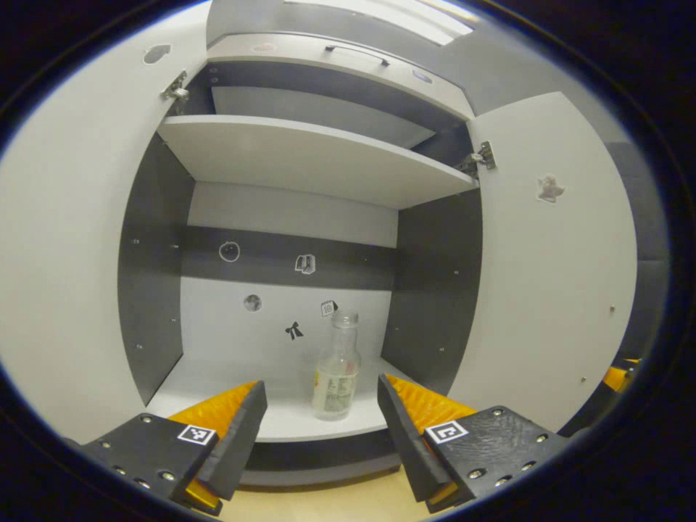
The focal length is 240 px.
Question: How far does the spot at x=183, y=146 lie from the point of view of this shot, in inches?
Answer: 9.8 in

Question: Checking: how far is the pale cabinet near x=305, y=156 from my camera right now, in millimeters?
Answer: 325 mm

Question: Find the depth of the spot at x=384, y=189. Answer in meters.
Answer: 0.464 m

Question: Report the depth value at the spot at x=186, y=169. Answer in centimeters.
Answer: 33.4 cm

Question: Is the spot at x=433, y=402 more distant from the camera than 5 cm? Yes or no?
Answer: Yes

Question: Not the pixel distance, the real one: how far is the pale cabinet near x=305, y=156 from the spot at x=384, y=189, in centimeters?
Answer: 19.9 cm

